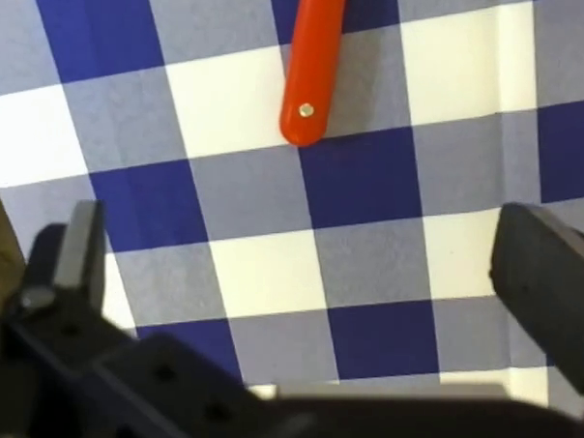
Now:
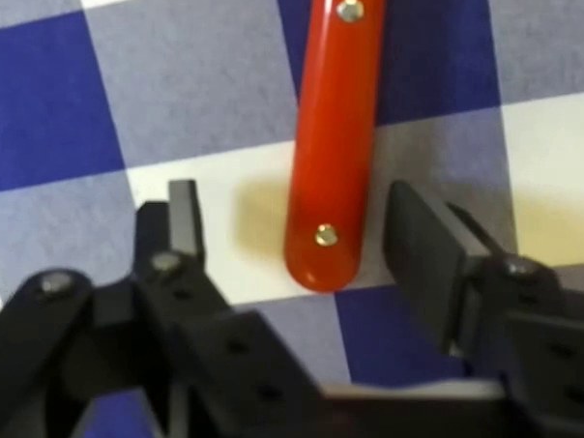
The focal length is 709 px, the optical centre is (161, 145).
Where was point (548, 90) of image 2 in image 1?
[428, 13]
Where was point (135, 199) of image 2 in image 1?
[171, 85]
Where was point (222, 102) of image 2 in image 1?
[227, 22]
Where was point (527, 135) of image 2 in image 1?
[415, 41]
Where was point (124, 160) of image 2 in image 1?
[164, 59]
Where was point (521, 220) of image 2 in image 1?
[412, 95]
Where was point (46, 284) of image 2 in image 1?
on the gripper
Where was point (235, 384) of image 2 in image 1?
on the gripper
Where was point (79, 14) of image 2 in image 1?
out of view
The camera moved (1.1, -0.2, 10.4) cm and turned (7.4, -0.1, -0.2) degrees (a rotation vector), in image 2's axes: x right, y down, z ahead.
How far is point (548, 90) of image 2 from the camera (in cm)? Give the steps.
Same point in image 1: (428, 13)
Lens distortion: small
Without the rotation = (428, 13) rotated by (-7.4, 0.1, 0.2) degrees = (426, 107)
Disparity in x = 426 - 548 = -122 px
Pixels from centre = 426 - 161 = 265 px
Depth = (focal length × move right - pixels from centre × move ahead) / disparity = (709 × 1.1 - 265 × 10.4) / (-122) = (779.9 - 2756) / (-122) = -1976.1 / (-122) = 16.2 cm
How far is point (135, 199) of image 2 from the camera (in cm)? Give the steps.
Same point in image 1: (171, 85)
Lens distortion: small
Without the rotation = (171, 85) rotated by (-7.4, 0.1, 0.2) degrees = (172, 177)
Disparity in x = 172 - 135 = 37 px
Pixels from centre = 172 - 161 = 11 px
Depth = (focal length × move right - pixels from centre × move ahead) / disparity = (709 × 1.1 - 11 × 10.4) / 37 = (779.9 - 114.4) / 37 = 665.5 / 37 = 18.0 cm
